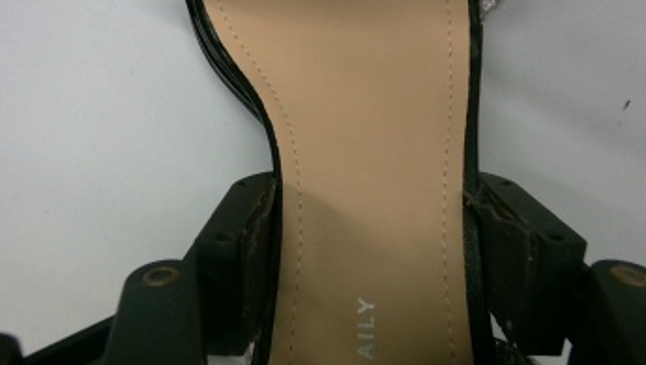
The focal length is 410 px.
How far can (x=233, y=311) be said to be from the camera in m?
0.07

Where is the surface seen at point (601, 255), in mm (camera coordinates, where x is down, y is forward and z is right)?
(22, 122, 85)

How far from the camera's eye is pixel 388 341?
3.17 inches

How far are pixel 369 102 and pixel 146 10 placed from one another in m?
0.09

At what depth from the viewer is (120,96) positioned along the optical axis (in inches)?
5.37

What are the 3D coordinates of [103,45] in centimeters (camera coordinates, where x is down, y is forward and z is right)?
(-4.6, 13.7, -7.3)

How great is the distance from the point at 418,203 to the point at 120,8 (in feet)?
0.39

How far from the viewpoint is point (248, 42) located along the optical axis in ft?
0.32

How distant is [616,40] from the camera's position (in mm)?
120

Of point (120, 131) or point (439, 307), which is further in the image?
point (120, 131)

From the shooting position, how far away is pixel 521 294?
72 mm

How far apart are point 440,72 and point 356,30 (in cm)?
2.2

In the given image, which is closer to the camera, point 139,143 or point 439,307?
point 439,307

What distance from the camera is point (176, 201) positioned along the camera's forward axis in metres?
0.14

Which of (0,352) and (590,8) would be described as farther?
(590,8)

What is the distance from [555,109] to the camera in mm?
122

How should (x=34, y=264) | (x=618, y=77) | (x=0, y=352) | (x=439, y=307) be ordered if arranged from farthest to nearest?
(x=34, y=264)
(x=618, y=77)
(x=439, y=307)
(x=0, y=352)

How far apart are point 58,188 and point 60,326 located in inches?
1.85

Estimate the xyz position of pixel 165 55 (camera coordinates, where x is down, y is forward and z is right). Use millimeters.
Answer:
(-42, 135, -52)

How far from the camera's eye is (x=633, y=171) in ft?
0.39

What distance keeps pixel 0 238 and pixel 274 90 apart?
11.7 centimetres

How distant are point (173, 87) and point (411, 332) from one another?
0.346ft

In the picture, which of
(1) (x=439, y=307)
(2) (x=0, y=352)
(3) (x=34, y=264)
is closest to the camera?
(2) (x=0, y=352)
